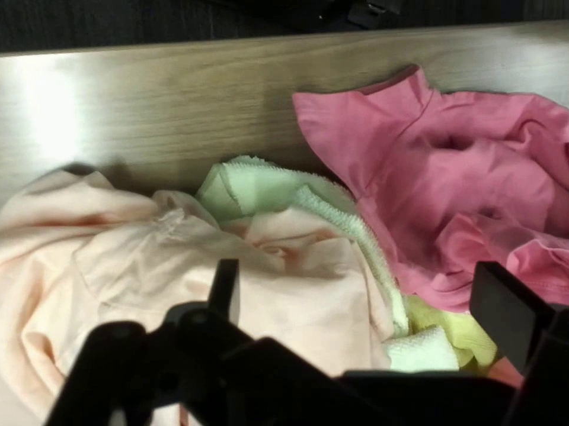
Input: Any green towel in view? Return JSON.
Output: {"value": true}
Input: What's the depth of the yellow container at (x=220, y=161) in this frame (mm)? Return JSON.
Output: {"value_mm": null}
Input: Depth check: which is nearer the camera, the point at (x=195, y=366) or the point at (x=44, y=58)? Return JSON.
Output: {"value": "point at (x=195, y=366)"}
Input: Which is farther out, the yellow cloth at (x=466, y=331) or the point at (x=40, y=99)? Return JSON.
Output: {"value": "yellow cloth at (x=466, y=331)"}
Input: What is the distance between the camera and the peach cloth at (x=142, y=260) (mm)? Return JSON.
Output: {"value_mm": 218}
